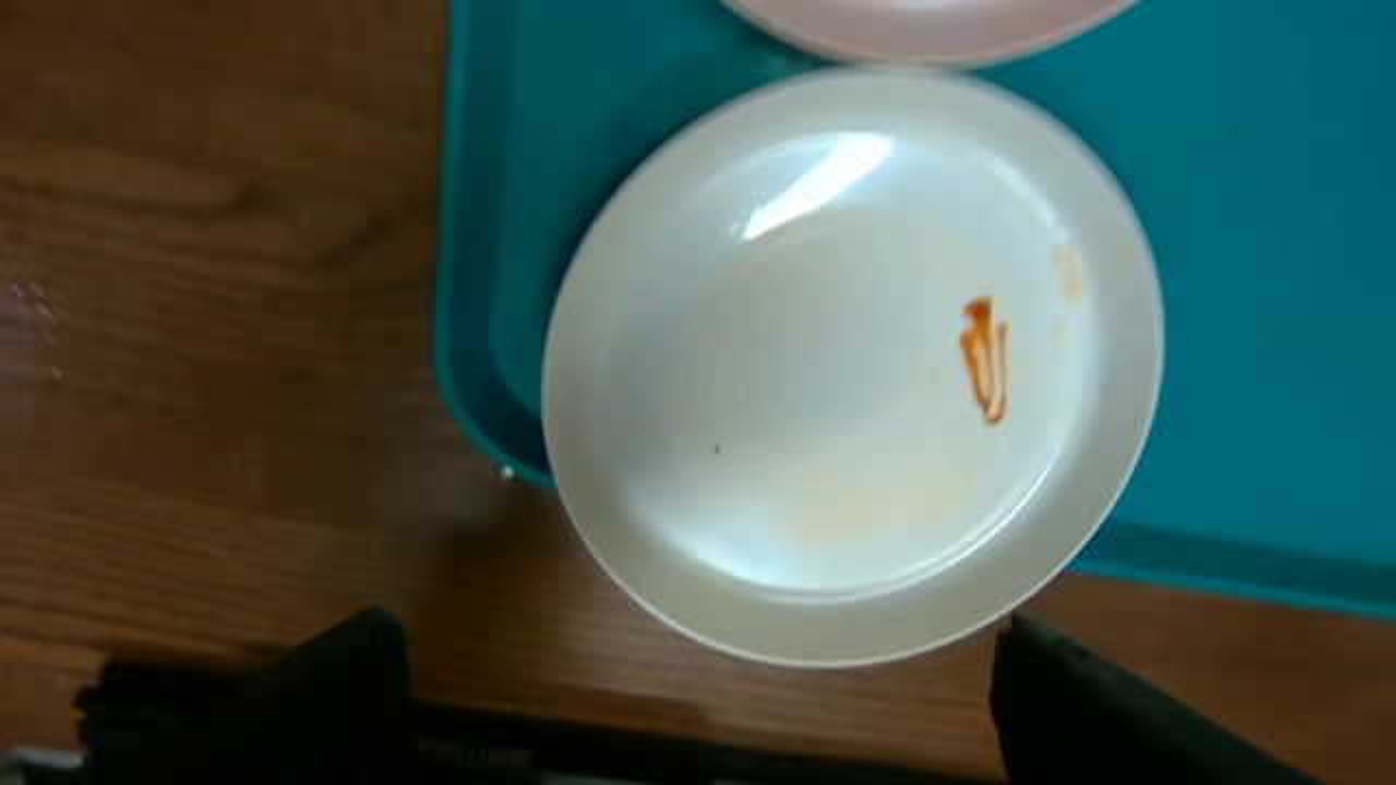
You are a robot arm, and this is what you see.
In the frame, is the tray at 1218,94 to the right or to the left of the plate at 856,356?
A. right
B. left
A.
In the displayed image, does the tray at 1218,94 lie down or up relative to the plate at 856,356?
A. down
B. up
B.
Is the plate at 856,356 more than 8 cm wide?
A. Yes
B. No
A.
